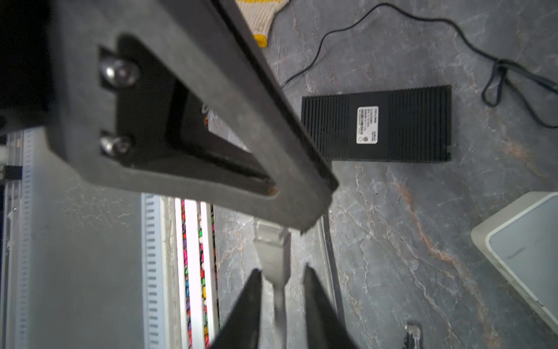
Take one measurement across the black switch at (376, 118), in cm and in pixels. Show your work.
True size ≈ 6.6 cm
Edge pixels: (375, 92), (379, 161)
Size in the image = √((379 - 375)² + (161 - 92)²) = 69 px
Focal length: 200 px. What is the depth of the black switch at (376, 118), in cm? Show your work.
Depth = focal length × true size / size in the image = 200 × 6.6 / 69 = 19.1 cm
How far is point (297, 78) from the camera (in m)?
0.257
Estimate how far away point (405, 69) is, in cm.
21.7
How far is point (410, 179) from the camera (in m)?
0.208
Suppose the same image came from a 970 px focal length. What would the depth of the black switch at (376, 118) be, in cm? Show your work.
Depth = focal length × true size / size in the image = 970 × 6.6 / 69 = 92.8 cm
